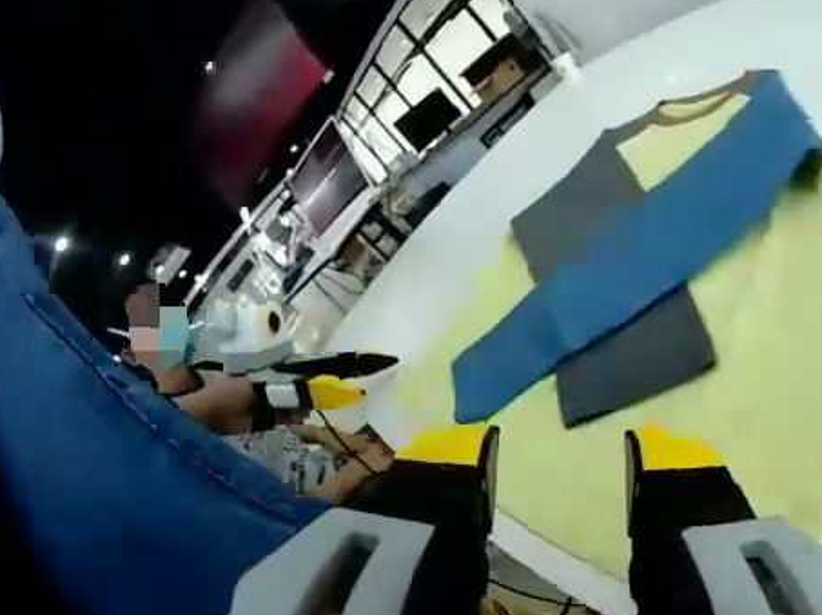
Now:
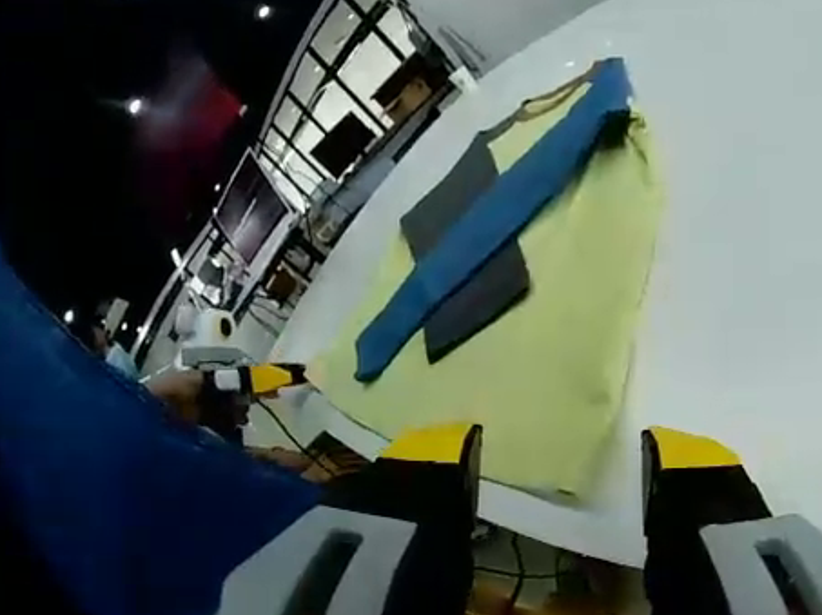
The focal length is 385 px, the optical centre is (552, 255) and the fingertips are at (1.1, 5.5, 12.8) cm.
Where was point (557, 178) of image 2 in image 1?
[741, 220]
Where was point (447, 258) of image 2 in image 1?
[584, 288]
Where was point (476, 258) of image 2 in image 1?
[632, 302]
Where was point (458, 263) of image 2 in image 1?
[602, 300]
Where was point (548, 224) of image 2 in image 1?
[729, 275]
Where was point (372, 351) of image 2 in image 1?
[478, 386]
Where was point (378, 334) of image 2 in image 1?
[485, 365]
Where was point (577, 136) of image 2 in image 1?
[759, 171]
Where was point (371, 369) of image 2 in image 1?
[476, 411]
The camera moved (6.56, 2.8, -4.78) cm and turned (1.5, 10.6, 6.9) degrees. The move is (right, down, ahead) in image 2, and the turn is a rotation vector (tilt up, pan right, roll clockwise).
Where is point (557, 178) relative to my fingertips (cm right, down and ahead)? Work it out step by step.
Match in image 1: (741, 220)
Lens distortion: too large to triangulate
Depth by eye ≈ 28.0 cm
Right of the camera = (x - centre x) · depth / focal length = (557 - 552) · 28.0 / 385 = 0.4 cm
Down from the camera = (y - centre y) · depth / focal length = (178 - 255) · 28.0 / 385 = -5.6 cm
From the fingertips = (right, down, depth) - fingertips = (0.4, -5.6, 28.0) - (1.1, 5.5, 12.8) = (-0.7, -11.1, 15.2) cm
Between the fingers? no
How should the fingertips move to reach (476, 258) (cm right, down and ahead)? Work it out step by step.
Match in image 1: (632, 302)
Lens distortion: small
Corrected for the turn = (632, 302) rotated by (-1.5, -10.6, -6.9) degrees = (565, 306)
Shift in x = 565 - 476 = 89 px
Pixels from centre = 565 - 552 = 13 px
Depth = (focal length · move right - pixels from centre · move ahead) / shift = (385 · 6.56 - 13 · (-4.78)) / 89 = (2525.6 - (-62.14)) / 89 = 2587.74 / 89 = 29.1 cm
Right of the camera = (x - centre x) · depth / focal length = (476 - 552) · 29.1 / 385 = -5.7 cm
Down from the camera = (y - centre y) · depth / focal length = (258 - 255) · 29.1 / 385 = 0.2 cm
From the fingertips = (right, down, depth) - fingertips = (-5.7, 0.2, 29.1) - (1.1, 5.5, 12.8) = (-6.8, -5.3, 16.3) cm
Between the fingers? no
